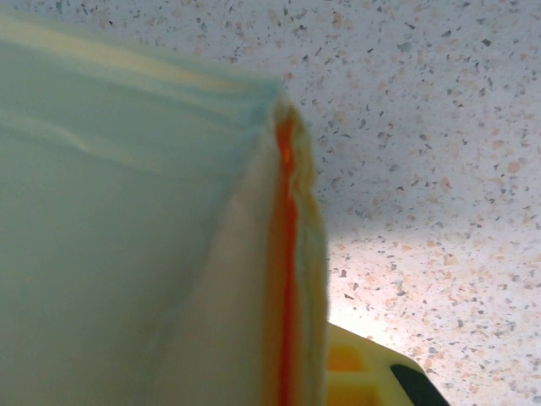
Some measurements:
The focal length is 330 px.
In camera coordinates, the spot at pixel (x=67, y=344) has a depth of 12 cm.
The image puts the box at (x=144, y=220) at a depth of 13 cm.
The spot at pixel (x=509, y=204) lies at roughly 12 cm from the camera.
The spot at pixel (x=473, y=255) has a depth from the camera of 13 cm.
The depth of the spot at pixel (x=133, y=111) is 13 cm.
The image puts the spot at pixel (x=485, y=370) at a depth of 13 cm.
